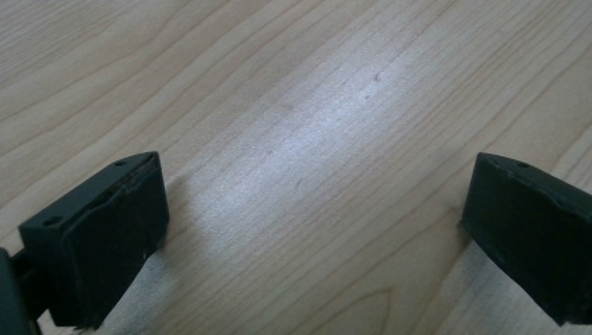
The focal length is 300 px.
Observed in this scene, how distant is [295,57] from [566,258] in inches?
3.88

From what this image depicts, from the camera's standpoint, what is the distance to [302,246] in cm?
9.5

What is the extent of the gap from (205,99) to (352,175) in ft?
0.193

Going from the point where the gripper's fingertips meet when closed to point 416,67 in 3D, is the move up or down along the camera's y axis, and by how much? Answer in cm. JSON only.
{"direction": "up", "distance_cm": 3.4}

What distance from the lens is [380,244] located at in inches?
3.75

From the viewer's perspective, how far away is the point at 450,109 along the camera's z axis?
0.110m

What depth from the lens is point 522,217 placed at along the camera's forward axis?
0.222ft

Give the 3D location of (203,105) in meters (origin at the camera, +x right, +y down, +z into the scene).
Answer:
(-0.033, -0.022, 0.109)

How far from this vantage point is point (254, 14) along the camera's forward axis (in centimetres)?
12.2

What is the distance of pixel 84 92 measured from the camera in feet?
0.361

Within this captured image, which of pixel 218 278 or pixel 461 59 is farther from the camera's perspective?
pixel 461 59

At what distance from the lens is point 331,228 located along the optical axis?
0.316 feet

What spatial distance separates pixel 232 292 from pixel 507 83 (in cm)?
12.4

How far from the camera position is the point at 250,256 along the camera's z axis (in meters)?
0.093

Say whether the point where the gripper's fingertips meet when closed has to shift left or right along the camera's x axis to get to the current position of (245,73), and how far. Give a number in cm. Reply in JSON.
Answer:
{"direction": "left", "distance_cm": 2.4}

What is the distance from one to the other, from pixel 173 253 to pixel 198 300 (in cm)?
1.6

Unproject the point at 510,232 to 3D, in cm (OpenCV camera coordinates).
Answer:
(5.1, 1.5, 7.1)

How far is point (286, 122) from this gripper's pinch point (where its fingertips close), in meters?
0.014

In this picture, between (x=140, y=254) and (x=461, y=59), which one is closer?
(x=140, y=254)

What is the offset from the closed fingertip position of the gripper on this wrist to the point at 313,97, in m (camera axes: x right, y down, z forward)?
(0.002, -0.021, 0.003)

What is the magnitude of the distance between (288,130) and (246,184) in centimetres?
2.4

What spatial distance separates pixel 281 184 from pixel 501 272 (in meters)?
0.074

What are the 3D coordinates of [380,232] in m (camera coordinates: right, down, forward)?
(0.027, 0.021, 0.096)

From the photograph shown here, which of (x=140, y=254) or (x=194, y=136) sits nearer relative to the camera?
(x=140, y=254)

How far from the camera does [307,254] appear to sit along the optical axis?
0.308ft
